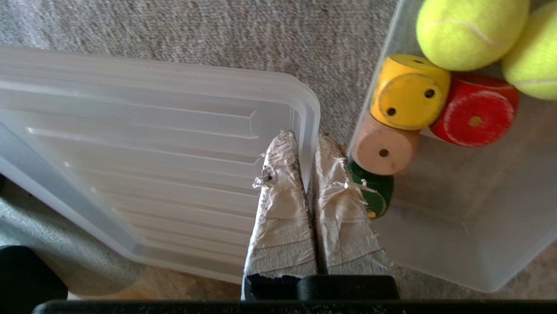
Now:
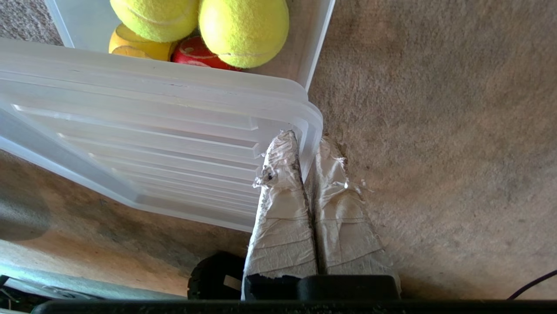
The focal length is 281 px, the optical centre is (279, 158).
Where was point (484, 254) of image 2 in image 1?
out of view
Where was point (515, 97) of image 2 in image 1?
out of view
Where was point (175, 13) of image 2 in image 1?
[507, 46]
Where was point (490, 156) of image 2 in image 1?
out of view
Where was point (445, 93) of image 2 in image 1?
out of view
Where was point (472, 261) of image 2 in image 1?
out of view
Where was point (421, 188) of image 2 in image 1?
out of view
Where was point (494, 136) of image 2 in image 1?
out of view
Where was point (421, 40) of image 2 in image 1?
out of view
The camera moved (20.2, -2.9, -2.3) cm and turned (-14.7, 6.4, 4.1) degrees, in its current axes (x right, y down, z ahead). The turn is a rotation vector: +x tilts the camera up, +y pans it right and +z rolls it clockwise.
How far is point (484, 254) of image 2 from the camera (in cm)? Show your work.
Match in image 1: out of view, so can't triangulate
Depth ~ 45.9 cm
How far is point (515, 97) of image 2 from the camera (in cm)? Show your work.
Match in image 1: out of view, so can't triangulate
Depth ~ 25.6 cm
